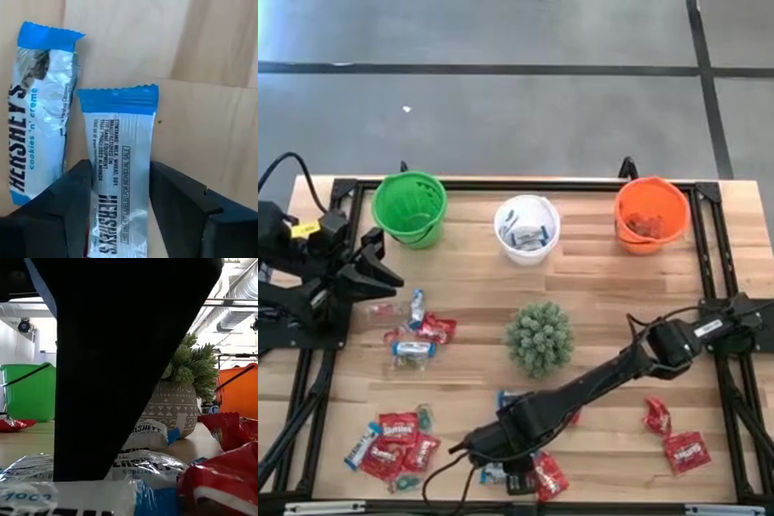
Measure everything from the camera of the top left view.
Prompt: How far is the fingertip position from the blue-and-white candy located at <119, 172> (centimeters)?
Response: 1.3 centimeters

